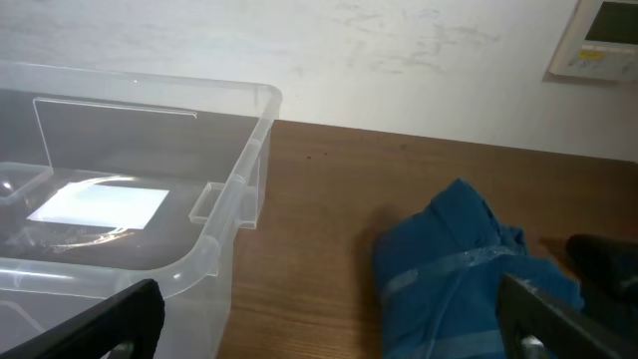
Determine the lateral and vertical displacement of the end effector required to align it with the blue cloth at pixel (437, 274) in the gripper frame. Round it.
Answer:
You'd move 9 centimeters to the right and 9 centimeters down.
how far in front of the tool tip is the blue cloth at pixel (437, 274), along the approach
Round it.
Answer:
11 centimeters or so.
